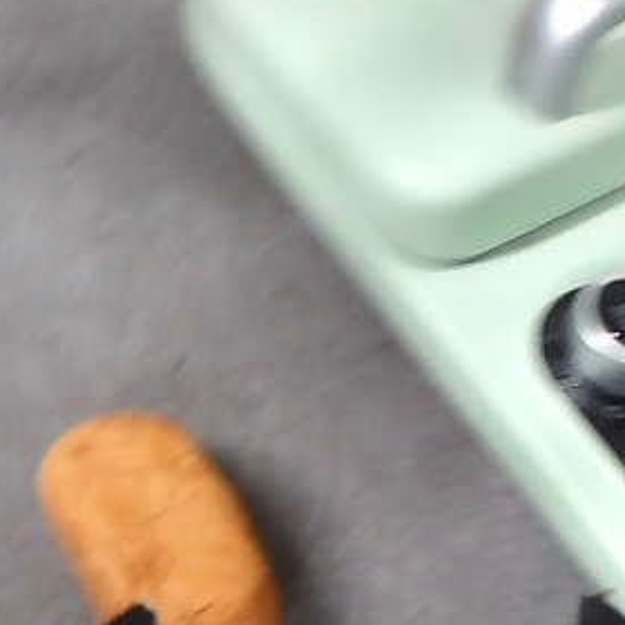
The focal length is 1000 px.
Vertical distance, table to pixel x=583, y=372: 6cm
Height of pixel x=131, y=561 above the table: 5cm
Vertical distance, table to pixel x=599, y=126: 9cm
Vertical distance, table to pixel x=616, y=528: 6cm
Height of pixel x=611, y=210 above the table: 6cm
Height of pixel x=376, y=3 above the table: 9cm
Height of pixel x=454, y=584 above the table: 0cm
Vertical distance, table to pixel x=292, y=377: 0cm
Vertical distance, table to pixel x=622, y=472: 6cm
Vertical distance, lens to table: 30cm
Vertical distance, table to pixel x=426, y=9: 9cm
